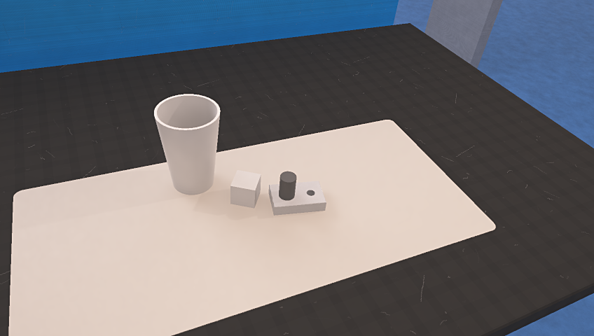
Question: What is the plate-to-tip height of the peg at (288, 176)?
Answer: 3cm

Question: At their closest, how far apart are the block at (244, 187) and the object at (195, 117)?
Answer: 3cm

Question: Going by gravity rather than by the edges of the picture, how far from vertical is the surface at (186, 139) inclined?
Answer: 6 degrees

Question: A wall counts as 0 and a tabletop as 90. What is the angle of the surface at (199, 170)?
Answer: 6 degrees

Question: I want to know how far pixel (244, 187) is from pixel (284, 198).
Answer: 5cm

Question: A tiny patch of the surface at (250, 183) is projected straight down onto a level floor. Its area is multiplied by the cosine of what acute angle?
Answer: 0 degrees

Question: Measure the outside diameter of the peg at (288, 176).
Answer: 2cm

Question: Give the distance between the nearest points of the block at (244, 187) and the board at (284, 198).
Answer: 1cm

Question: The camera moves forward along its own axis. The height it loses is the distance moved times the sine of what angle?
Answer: 40 degrees

